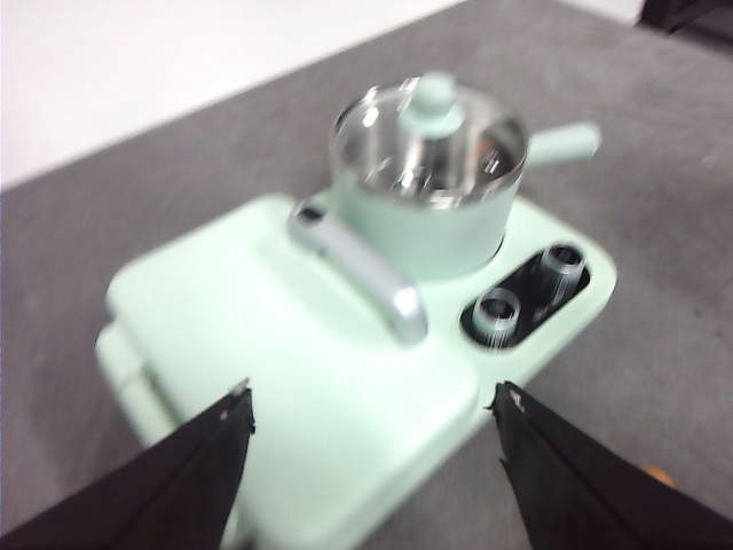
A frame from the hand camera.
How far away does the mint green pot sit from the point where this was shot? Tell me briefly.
Maybe 38.9cm.
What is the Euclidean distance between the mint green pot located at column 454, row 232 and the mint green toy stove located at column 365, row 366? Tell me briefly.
About 12.3cm, straight-line.
